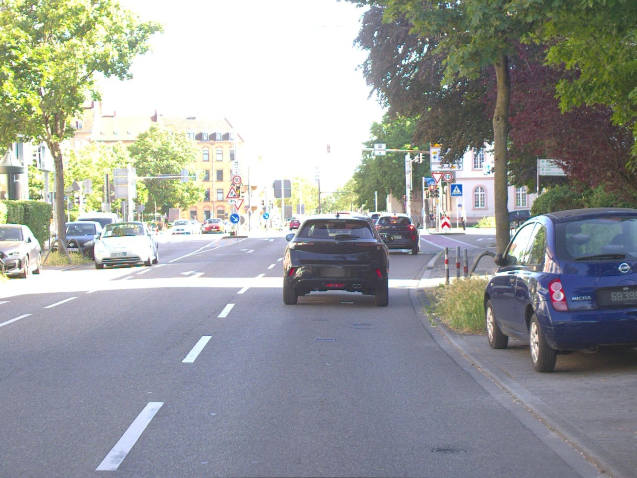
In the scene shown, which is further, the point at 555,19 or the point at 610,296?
the point at 555,19

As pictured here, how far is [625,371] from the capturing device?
13.0 metres

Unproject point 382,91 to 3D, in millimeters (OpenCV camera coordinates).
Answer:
(2369, -5403, 50488)

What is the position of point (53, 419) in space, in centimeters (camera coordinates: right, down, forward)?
(-194, 131, 999)

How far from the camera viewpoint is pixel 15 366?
13.7 meters

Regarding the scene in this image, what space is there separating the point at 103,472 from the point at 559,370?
231 inches

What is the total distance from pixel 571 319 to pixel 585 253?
1.28m

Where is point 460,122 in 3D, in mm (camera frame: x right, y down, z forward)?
(5375, -4351, 51480)

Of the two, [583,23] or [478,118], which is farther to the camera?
[478,118]

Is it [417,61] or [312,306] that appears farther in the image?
[417,61]

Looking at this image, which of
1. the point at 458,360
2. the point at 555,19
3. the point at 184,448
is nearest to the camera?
the point at 184,448

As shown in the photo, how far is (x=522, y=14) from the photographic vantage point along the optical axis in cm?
1699

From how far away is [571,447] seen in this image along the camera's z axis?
9.33 meters

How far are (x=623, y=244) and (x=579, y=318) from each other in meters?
1.46

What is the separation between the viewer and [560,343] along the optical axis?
41.2 feet

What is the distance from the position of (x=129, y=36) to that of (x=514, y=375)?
3411cm

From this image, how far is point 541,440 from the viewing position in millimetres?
9501

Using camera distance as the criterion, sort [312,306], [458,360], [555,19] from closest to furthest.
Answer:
1. [458,360]
2. [555,19]
3. [312,306]

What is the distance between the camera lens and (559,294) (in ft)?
41.6

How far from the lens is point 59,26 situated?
4527 centimetres

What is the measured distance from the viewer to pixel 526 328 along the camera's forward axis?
14010 mm

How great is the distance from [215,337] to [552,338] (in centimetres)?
550

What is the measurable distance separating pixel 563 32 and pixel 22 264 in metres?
19.0
